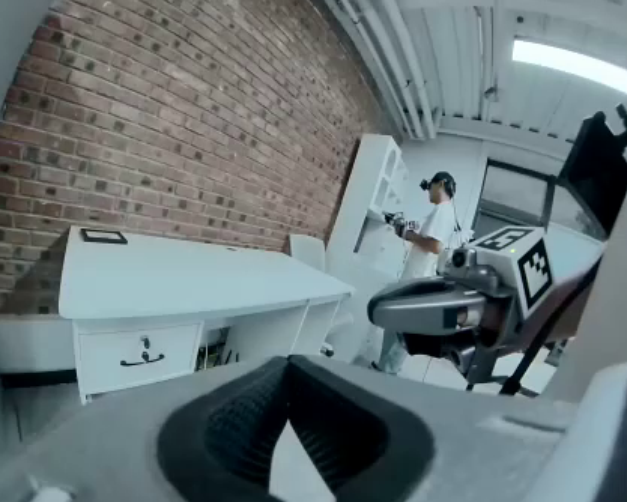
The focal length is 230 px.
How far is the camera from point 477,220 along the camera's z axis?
2795 mm

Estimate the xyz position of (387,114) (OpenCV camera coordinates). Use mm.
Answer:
(895, -1597, 2408)

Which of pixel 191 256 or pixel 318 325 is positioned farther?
pixel 318 325

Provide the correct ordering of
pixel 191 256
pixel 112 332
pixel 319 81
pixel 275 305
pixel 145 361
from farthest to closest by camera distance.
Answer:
pixel 319 81, pixel 191 256, pixel 275 305, pixel 145 361, pixel 112 332

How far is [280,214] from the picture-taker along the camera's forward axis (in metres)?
1.526

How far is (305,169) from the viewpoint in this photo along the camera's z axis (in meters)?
1.579

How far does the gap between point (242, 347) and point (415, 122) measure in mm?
2982

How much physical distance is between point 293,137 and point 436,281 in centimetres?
140.8

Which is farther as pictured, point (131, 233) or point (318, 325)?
point (318, 325)

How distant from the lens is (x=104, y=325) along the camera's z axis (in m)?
0.361

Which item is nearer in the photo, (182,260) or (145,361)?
(145,361)

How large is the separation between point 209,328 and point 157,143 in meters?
1.010

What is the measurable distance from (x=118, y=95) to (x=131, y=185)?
363 millimetres

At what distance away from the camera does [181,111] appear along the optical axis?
0.788 meters

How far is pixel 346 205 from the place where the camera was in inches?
77.82

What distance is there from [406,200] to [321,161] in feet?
5.917

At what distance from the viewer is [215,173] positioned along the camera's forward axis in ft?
3.404

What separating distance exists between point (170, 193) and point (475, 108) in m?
3.406

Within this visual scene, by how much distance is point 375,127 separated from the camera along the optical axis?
2.241 meters

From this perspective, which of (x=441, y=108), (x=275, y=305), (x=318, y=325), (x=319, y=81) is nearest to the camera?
(x=275, y=305)

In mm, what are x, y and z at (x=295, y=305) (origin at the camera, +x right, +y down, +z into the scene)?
(-67, 209, 845)

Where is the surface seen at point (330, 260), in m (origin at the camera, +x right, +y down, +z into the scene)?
(0.148, 0.086, 2.010)

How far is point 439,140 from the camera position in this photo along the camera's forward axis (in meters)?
2.839
